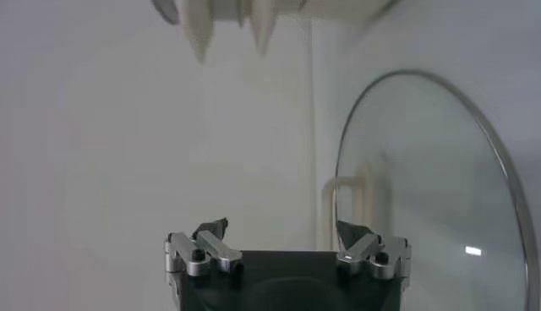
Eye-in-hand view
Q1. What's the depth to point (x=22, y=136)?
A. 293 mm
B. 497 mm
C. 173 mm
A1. B

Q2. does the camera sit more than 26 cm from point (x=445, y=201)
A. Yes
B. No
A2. B

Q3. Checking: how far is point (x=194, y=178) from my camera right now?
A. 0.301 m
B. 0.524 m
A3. B

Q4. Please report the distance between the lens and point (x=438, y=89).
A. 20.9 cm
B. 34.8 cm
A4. A

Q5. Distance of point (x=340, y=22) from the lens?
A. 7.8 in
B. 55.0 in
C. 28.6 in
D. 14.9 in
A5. D

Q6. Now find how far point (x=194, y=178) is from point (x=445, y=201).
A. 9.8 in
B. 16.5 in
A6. B

